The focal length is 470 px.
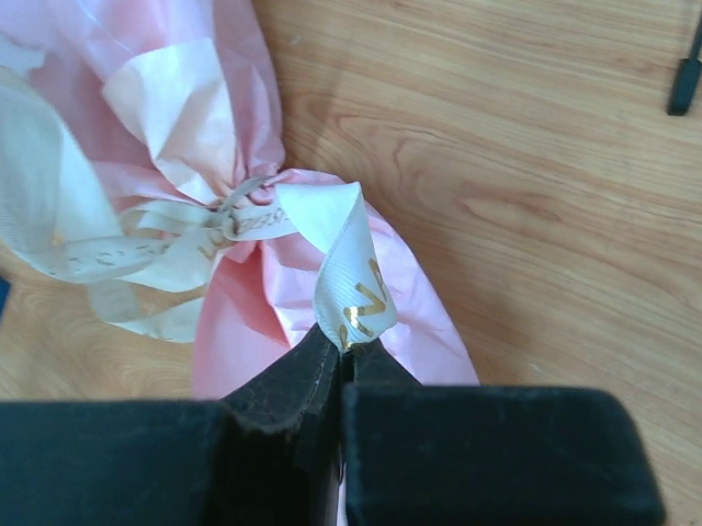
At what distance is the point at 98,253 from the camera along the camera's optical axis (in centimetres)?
22.3

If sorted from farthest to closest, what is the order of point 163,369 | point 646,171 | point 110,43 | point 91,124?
point 163,369
point 91,124
point 110,43
point 646,171

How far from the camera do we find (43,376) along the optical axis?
1.177 feet

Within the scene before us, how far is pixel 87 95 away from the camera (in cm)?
24.9

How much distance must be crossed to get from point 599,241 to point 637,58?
0.082 m

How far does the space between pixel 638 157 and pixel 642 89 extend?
0.099ft

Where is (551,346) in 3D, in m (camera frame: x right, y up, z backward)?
(0.093, -0.039, -0.215)

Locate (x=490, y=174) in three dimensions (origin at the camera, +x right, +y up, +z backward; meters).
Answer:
(0.068, 0.043, -0.227)

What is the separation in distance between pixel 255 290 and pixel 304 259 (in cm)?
3.0

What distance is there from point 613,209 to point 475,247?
0.207ft

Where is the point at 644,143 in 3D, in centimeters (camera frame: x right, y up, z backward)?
(12.9, 5.3, -20.0)

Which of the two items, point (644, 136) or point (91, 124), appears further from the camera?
point (91, 124)

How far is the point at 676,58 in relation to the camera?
0.642 feet

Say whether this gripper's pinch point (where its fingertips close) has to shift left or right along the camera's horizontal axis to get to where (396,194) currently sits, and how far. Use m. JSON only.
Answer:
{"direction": "right", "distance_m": 0.025}

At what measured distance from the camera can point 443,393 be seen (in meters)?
0.034

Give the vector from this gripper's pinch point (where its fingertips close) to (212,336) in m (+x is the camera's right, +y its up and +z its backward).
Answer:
(-0.063, -0.017, -0.070)

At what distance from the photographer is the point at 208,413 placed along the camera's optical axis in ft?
0.117

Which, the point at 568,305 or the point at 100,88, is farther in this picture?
the point at 100,88

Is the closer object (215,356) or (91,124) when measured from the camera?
(215,356)

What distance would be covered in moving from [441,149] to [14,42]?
0.222m

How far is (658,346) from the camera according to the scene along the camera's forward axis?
19.7 centimetres

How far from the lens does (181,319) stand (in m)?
0.283

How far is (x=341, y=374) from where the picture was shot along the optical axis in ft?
0.309

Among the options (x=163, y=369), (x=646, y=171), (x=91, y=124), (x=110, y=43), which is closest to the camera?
(x=646, y=171)

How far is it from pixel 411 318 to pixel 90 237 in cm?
15.4

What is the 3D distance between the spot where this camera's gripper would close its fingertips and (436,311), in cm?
5.6

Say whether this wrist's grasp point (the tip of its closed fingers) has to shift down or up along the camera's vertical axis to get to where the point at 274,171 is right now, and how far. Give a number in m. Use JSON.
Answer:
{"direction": "up", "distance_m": 0.064}
